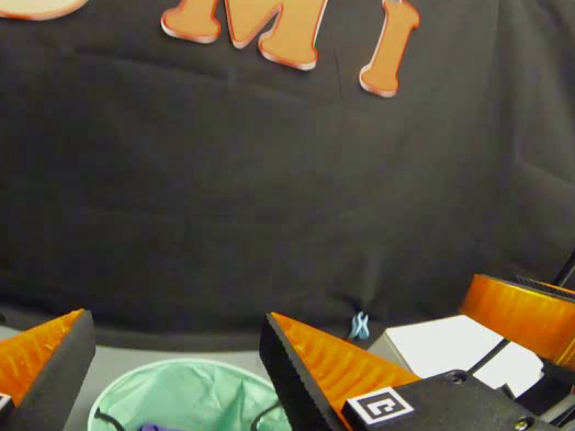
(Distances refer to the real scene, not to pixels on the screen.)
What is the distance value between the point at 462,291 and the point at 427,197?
1.712 ft

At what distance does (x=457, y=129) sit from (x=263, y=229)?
2.065ft

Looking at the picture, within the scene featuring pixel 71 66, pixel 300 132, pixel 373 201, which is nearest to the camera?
pixel 71 66

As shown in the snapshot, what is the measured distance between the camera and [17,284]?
29.70 inches

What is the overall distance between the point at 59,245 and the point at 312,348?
0.814 metres

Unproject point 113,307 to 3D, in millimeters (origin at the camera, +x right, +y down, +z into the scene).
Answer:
(-478, 321, 896)

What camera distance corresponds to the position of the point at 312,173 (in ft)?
2.820

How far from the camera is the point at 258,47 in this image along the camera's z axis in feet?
2.044

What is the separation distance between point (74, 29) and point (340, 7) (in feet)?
1.843

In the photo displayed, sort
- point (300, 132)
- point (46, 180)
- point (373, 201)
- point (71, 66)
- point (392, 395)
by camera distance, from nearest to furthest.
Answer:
1. point (392, 395)
2. point (71, 66)
3. point (46, 180)
4. point (300, 132)
5. point (373, 201)

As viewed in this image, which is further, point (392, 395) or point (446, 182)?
point (446, 182)

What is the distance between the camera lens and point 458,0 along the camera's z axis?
700 millimetres

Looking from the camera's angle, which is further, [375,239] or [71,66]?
[375,239]

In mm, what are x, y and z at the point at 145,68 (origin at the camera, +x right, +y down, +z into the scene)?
(-253, -310, 556)

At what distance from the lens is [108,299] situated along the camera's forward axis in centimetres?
87.2

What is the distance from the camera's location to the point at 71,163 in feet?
2.016

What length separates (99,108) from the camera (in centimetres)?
56.6

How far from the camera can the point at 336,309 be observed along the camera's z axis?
1.186 meters

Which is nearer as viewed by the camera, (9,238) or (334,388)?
(334,388)

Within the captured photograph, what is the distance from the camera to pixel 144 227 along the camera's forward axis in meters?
0.773

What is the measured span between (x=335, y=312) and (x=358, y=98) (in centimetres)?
79.5

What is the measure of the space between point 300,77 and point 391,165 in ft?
1.243

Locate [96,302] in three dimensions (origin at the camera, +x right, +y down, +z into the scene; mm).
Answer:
(-519, 300, 864)
